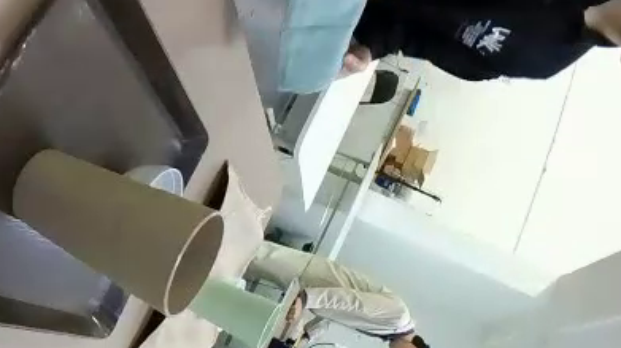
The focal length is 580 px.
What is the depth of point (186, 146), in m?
0.704
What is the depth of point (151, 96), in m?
0.574
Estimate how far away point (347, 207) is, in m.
4.141
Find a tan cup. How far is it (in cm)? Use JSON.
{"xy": [153, 240], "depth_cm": 38.4}
